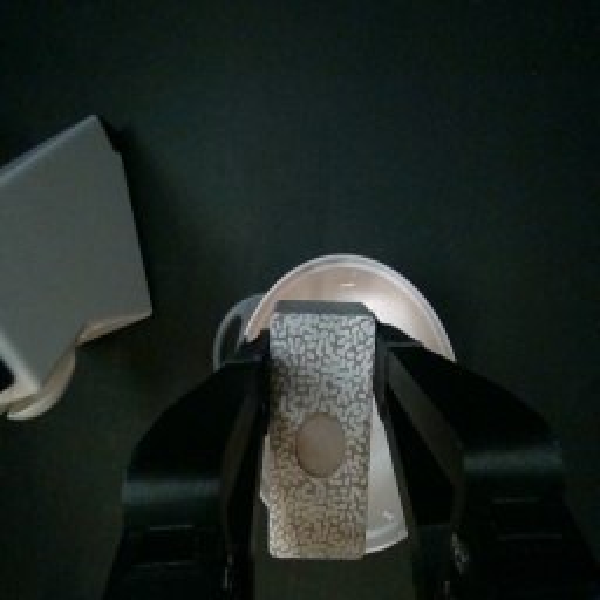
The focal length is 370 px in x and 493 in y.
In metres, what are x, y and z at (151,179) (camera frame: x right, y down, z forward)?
(-0.109, -0.067, 0.270)

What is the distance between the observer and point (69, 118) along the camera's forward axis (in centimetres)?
28.7

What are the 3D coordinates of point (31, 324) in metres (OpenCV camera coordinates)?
(-0.127, 0.008, 0.172)

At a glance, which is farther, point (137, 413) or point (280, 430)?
point (137, 413)

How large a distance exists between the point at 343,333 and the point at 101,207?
188mm

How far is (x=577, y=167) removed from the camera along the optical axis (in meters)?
0.201

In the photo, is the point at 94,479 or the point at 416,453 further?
the point at 94,479

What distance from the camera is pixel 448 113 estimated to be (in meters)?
0.216

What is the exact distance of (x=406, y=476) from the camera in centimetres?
10.8

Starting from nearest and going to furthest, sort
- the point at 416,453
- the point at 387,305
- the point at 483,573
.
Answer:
the point at 483,573 < the point at 416,453 < the point at 387,305

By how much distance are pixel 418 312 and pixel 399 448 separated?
0.279 ft

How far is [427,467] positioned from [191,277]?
0.199 metres

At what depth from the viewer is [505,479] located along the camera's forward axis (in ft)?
0.233

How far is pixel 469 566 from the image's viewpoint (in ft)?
0.236

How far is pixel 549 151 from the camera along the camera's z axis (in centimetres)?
20.4

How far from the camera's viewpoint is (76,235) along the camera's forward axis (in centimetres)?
20.9

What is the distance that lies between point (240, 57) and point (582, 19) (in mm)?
201

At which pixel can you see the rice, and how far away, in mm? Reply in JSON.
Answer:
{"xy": [326, 437], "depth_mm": 128}
